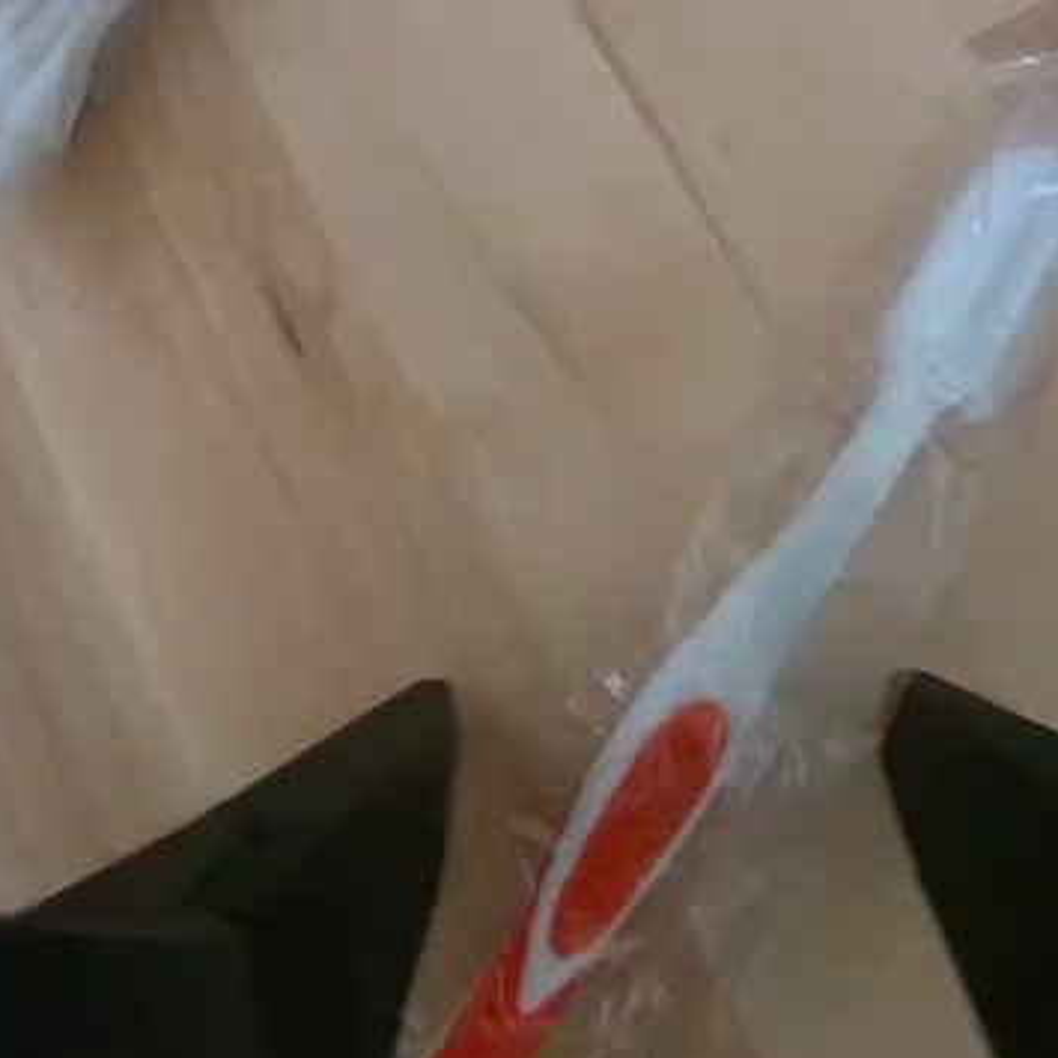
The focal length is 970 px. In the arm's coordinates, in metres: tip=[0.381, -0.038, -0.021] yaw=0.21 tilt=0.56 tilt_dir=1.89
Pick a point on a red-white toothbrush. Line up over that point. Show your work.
Red-white toothbrush: pixel (648, 788)
Spot straight below the gripper: (683, 714)
Gap right in the picture ≈ -0.005 m
Gap up in the picture ≈ -0.008 m
Picture right, in the arm's axes = (cos(yaw), sin(yaw)) = (cos(0.21), sin(0.21)) = (0.978, 0.208)
Picture up, in the arm's axes = (-sin(yaw), cos(yaw)) = (-0.208, 0.978)
Move = gap right * picture right + gap up * picture up = -0.005 * (0.978, 0.208) + (-0.008) * (-0.208, 0.978) = (-0.003, -0.009) m
New position = tip + move = (0.381, -0.038) + (-0.003, -0.009) = (0.378, -0.047) m
Distance to move = sqrt((-0.003)^2 + (-0.009)^2) = 0.009 m
Lined up already (within 0.02 m)? 0.009 < 0.02, so yes
